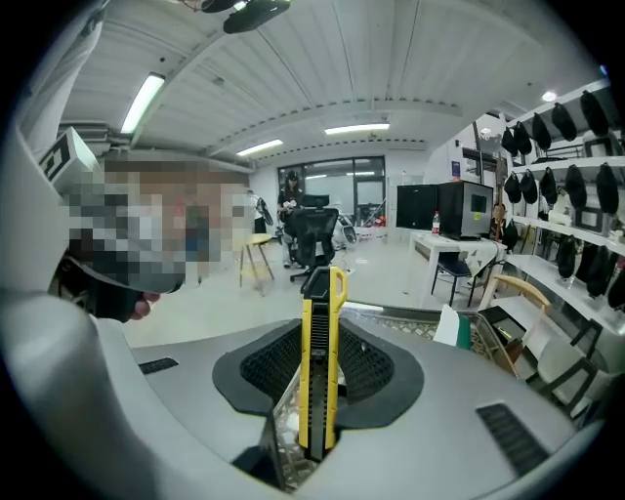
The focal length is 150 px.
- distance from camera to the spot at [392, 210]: 3.48 metres
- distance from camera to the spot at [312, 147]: 3.97 metres
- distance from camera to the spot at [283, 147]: 3.71 metres
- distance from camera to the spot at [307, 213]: 1.48 metres
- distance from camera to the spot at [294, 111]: 2.10 metres
